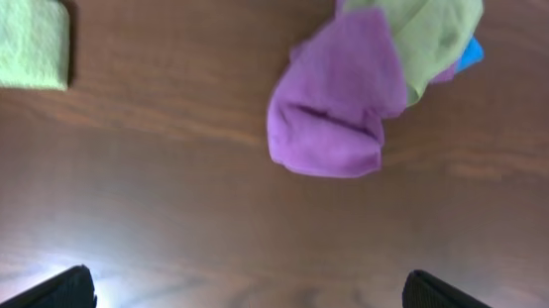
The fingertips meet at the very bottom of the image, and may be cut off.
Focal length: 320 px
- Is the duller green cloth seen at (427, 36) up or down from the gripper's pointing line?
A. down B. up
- B
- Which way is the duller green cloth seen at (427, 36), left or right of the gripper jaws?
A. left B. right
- B
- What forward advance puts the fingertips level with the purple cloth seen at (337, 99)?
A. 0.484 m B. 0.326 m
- B
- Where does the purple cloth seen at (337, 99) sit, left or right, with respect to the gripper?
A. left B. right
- B
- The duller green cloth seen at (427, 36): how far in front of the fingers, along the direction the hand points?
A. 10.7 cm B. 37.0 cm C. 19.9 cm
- B
